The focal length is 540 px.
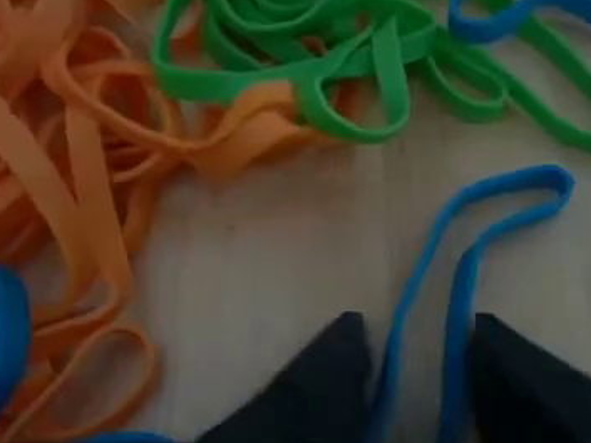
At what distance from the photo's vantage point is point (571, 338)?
0.105 metres

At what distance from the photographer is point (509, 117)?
0.128 metres

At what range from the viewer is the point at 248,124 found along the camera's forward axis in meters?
0.108

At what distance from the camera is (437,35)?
0.132 meters

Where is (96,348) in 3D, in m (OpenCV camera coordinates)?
(-0.036, 0.023, 0.103)

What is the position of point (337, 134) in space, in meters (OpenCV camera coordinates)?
(0.009, -0.018, 0.113)

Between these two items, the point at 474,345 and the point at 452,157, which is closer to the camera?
the point at 474,345

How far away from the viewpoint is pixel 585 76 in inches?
5.11

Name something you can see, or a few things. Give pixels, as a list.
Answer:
- lone blue band (464, 305)

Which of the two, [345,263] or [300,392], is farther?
[345,263]

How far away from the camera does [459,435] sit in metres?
0.098

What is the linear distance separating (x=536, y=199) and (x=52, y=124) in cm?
10.1

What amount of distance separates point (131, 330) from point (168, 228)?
2.4cm

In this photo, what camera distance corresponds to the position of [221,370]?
0.106 m

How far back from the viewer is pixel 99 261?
0.341 feet

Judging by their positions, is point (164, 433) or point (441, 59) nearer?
point (164, 433)

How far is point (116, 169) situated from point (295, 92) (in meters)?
0.039
